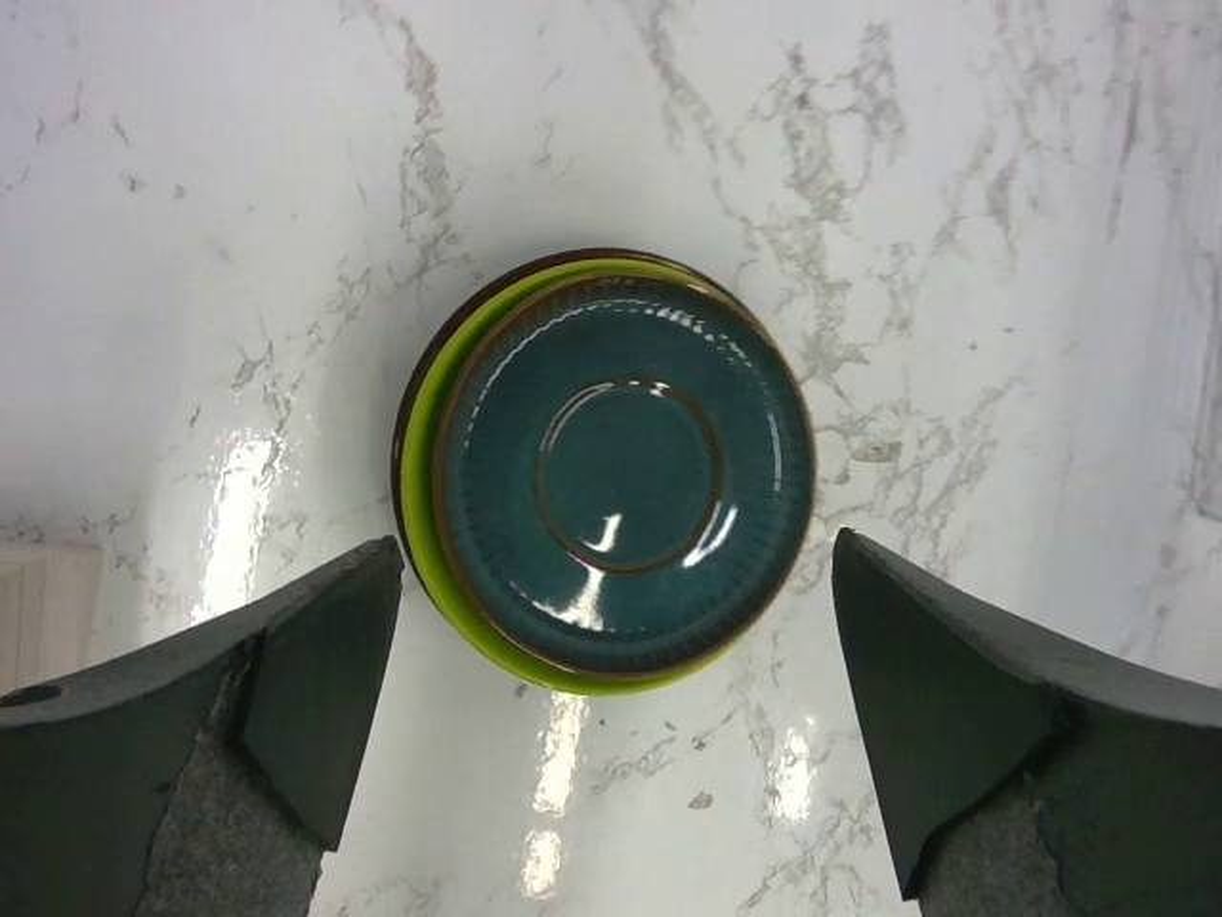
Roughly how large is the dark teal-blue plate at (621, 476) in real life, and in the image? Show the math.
Actual size ≈ 14.0 cm
Edges: (624, 276), (624, 677)
Size in pixels = 677 - 276 = 401 px
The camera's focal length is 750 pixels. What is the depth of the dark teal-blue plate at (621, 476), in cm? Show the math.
Depth = focal length · actual size / size in pixels = 750 · 14.0 / 401 = 26.2 cm
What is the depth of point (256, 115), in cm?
24.7
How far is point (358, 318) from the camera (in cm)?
26.0
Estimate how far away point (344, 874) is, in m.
0.267
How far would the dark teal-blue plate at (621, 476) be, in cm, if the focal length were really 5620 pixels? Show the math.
Depth = focal length · actual size / size in pixels = 5620 · 14.0 / 401 = 196.2 cm
